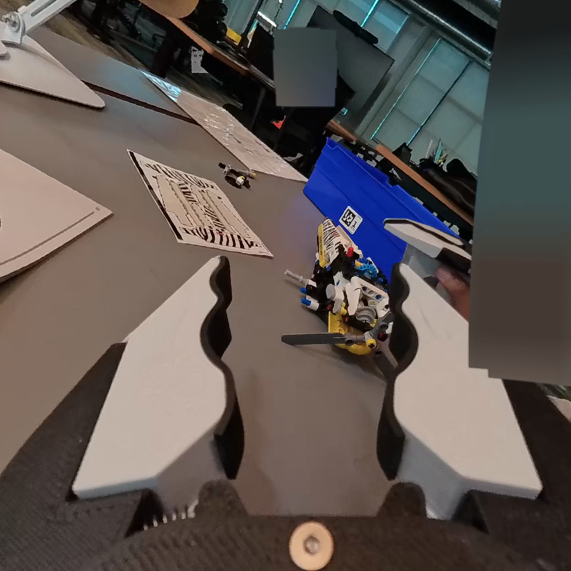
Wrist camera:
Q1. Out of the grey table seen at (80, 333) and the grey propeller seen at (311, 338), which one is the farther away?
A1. the grey propeller

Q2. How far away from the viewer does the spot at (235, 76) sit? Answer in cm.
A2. approx. 244.0 cm

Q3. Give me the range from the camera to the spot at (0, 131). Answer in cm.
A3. approx. 28.8 cm

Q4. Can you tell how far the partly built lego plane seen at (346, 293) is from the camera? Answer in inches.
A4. approx. 11.7 in

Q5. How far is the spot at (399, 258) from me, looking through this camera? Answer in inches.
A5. approx. 20.4 in

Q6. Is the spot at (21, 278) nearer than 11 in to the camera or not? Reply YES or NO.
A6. YES

